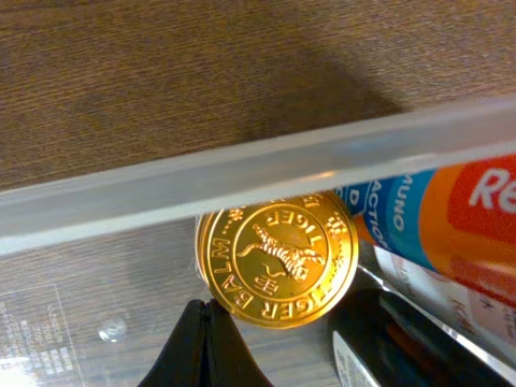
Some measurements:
the gold-lidded jar - width - 41 mm
depth at the gold-lidded jar - 90 mm
